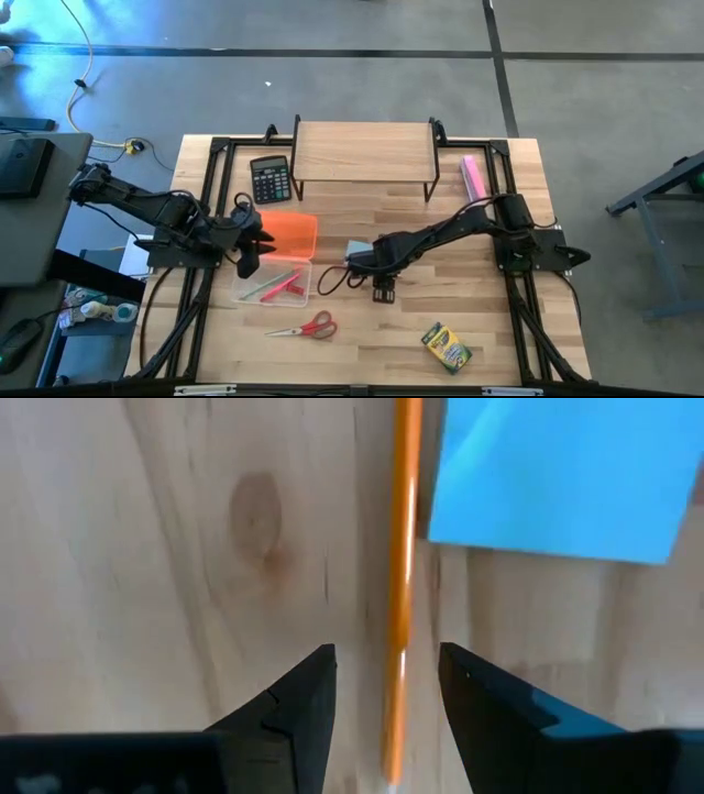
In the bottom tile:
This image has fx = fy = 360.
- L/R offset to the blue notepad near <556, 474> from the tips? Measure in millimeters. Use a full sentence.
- Measured sideways from the fingers, the position of the blue notepad near <556, 474> is 48 millimeters right.
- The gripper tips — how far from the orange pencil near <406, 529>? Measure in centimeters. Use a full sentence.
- The separation between the fingertips and the orange pencil near <406, 529> measures 3.9 centimeters.
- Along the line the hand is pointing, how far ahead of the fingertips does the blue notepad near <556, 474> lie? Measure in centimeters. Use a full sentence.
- Along the tool axis, the blue notepad near <556, 474> sits beyond the tool tip by 1.5 centimeters.
